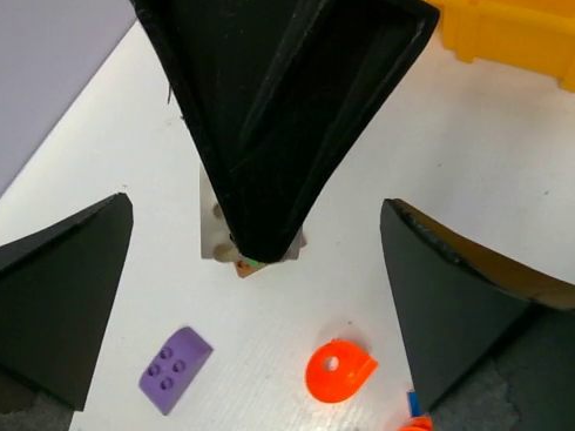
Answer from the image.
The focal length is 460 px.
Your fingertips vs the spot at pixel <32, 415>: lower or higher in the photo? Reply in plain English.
In the photo, the fingertips appear higher than the spot at pixel <32, 415>.

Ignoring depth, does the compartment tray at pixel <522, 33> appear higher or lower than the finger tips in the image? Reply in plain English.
In the image, the compartment tray at pixel <522, 33> appears higher than the finger tips.

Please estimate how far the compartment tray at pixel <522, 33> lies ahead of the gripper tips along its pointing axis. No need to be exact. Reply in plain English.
About 9 inches along the axis.

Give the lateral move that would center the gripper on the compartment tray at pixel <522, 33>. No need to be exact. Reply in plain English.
Probably 8 inches right.

